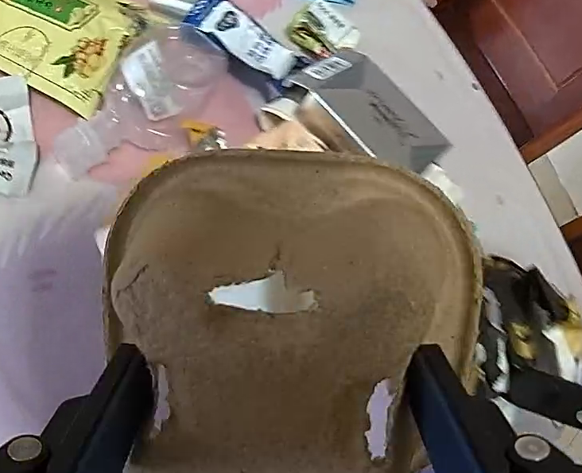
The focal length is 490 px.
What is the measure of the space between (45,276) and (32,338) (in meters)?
0.033

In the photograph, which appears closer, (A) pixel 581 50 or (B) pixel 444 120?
(B) pixel 444 120

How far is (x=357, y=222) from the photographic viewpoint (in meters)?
0.107

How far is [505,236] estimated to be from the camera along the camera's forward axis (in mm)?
423

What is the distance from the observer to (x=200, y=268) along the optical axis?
10.5cm

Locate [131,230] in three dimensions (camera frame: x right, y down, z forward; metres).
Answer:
(-0.037, -0.001, 0.110)

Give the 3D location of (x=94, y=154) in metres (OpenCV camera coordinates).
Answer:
(-0.115, -0.047, 0.268)

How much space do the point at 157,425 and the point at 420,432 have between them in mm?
59

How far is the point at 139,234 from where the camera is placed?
107 mm

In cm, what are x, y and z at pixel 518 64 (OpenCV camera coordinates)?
(102.3, -76.0, 193.0)

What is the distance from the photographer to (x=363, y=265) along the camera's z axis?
105 mm

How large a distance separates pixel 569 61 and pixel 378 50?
1801mm

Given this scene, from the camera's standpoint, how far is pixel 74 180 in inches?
10.08

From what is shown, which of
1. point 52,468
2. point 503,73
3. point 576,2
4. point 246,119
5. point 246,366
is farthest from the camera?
point 503,73

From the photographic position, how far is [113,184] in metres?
0.267

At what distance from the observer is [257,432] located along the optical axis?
0.103m

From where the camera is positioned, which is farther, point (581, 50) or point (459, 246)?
point (581, 50)

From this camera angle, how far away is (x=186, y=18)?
30.8 centimetres

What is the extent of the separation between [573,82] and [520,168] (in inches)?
67.02

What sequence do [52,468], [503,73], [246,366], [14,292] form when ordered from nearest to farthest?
[52,468] → [246,366] → [14,292] → [503,73]

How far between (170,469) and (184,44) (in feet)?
0.828

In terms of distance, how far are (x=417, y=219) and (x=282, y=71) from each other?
220 mm

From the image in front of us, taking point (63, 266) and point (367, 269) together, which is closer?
point (367, 269)
